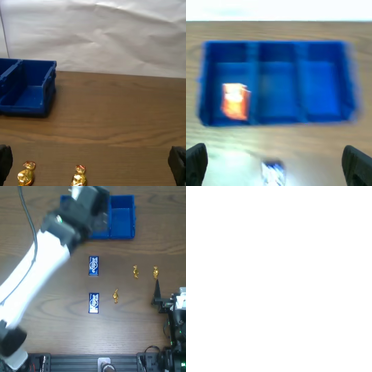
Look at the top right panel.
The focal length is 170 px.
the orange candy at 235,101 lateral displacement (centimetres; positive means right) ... -8.8
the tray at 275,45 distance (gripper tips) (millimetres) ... 300
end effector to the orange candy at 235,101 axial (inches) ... 8.8
